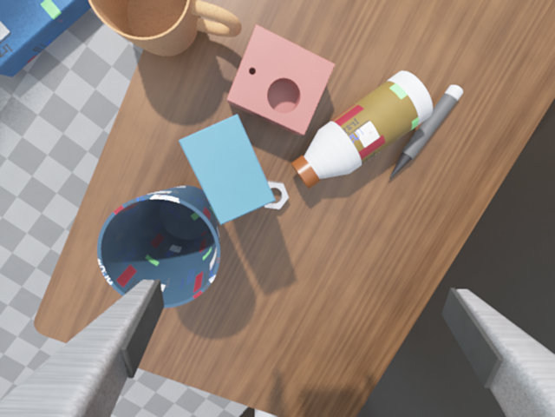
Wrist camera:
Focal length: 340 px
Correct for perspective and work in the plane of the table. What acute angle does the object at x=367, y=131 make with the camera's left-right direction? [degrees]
35 degrees
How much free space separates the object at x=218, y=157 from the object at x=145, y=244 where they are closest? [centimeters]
1.0 cm
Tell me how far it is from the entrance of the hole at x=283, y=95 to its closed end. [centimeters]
2.3 cm
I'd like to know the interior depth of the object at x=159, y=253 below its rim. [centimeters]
11.3 cm
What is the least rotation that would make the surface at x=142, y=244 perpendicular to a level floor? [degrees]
6 degrees
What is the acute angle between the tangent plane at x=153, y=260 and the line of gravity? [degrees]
6 degrees
